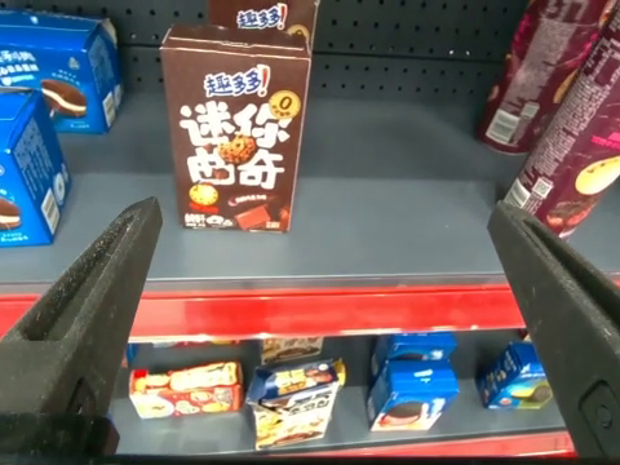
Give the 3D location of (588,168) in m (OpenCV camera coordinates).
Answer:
(0.212, -0.049, 0.328)

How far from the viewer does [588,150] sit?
12.58 inches

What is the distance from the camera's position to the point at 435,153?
1.563ft

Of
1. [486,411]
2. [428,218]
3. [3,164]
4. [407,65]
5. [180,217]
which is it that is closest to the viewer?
[3,164]

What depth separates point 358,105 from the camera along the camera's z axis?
1.749 ft

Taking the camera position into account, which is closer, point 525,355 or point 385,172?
point 385,172

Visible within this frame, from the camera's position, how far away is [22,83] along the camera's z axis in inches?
15.00

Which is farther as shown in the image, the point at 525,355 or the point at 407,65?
the point at 525,355

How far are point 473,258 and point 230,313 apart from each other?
210 millimetres

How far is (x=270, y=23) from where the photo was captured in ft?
1.150

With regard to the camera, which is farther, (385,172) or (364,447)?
(364,447)

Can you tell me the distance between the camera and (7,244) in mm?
305

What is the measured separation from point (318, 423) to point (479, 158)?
410 millimetres

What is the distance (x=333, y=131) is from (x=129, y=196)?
0.235 metres

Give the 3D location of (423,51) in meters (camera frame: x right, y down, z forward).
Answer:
(0.136, -0.219, 0.515)

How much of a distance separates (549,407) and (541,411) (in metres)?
0.019

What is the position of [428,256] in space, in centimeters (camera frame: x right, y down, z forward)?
(10.0, 2.0, 36.2)

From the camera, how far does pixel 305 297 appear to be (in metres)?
0.323

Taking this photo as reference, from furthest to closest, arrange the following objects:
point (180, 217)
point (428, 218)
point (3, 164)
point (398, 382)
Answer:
point (398, 382)
point (428, 218)
point (180, 217)
point (3, 164)

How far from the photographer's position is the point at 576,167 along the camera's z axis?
0.331 m

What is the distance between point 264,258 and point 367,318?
0.313ft

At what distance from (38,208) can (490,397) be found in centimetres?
72.4

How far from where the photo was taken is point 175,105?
269 mm
